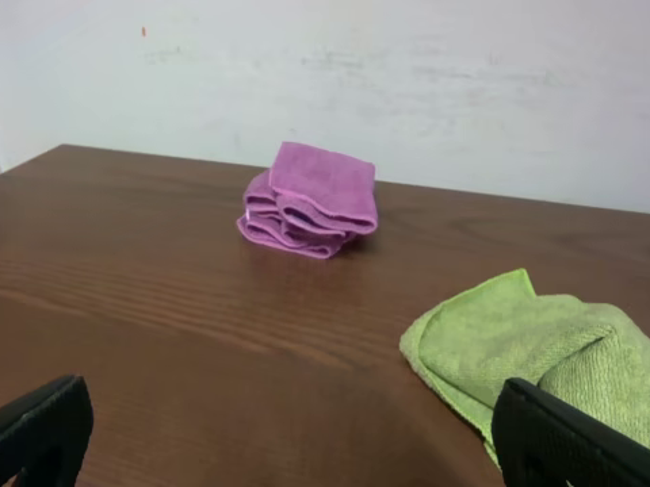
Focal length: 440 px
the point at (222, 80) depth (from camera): 627mm
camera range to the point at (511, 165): 611mm
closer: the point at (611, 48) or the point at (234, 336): the point at (234, 336)
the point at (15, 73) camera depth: 685mm
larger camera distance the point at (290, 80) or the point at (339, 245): the point at (290, 80)
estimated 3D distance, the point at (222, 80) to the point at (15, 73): 373mm
